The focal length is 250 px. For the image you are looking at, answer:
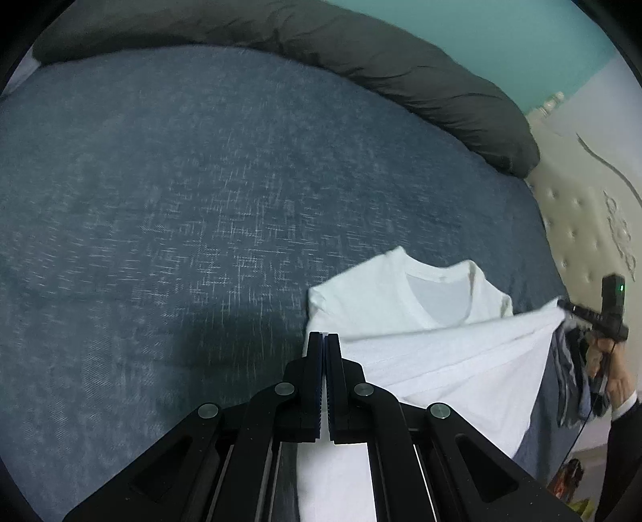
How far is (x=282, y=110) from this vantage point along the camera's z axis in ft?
1.043

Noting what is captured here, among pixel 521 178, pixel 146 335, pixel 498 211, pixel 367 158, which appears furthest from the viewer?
pixel 521 178

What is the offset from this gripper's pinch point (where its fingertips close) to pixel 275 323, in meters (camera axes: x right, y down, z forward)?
(-0.039, 0.010, 0.075)

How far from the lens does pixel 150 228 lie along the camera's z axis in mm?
181

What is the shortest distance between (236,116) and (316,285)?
25.5 cm

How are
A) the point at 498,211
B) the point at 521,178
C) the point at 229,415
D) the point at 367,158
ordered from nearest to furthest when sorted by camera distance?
1. the point at 229,415
2. the point at 367,158
3. the point at 498,211
4. the point at 521,178

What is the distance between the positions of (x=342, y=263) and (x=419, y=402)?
6.83 inches

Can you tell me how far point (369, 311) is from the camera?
24.9 centimetres

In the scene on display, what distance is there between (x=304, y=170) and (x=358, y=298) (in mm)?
167

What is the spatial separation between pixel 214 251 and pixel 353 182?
0.673 ft

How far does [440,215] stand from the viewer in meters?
0.390

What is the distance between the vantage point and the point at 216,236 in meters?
0.209

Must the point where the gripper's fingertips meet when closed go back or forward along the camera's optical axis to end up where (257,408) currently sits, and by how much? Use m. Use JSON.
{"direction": "back", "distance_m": 0.064}

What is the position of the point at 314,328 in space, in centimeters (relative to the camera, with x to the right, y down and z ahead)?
(-0.6, 5.0, 21.5)

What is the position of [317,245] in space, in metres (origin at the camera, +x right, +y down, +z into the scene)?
(-0.004, -0.026, 0.252)

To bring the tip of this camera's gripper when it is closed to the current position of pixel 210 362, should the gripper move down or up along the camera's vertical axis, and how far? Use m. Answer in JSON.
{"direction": "down", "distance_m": 0.037}

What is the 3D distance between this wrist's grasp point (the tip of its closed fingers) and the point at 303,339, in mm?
86

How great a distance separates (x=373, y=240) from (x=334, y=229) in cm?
5.3

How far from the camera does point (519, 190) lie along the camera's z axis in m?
0.746

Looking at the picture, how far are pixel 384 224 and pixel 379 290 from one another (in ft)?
0.318

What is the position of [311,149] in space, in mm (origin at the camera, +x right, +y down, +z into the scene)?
(-14, -165, 308)

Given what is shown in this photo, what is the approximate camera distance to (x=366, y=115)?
1.389ft

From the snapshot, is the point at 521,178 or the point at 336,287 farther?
the point at 521,178

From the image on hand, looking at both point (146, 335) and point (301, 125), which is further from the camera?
point (301, 125)

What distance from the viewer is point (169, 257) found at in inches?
7.19

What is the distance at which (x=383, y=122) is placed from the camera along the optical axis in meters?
0.444

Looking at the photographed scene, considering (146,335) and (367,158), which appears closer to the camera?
(146,335)
